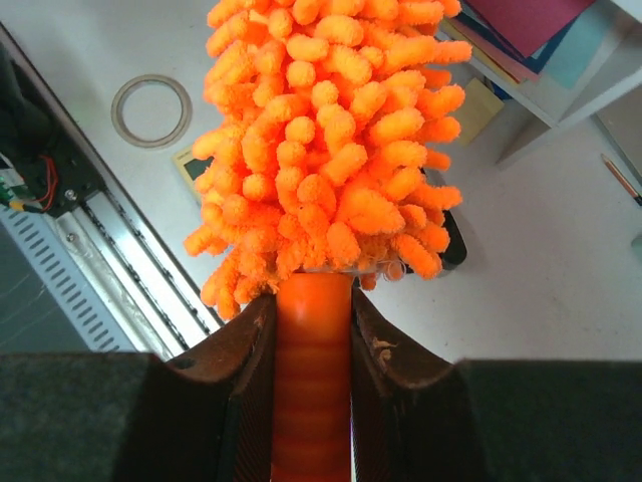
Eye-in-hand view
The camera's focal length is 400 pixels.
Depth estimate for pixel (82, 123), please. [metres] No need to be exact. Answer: Pixel (82, 123) sits about 0.48 m away.
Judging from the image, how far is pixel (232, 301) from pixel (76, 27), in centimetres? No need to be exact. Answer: 55 cm or so.
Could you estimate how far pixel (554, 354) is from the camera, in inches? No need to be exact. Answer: I'd say 18 in.
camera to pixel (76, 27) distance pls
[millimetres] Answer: It's about 493 mm away.
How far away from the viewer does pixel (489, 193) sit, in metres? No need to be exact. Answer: Depth: 0.49 m.
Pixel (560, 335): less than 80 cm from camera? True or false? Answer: True
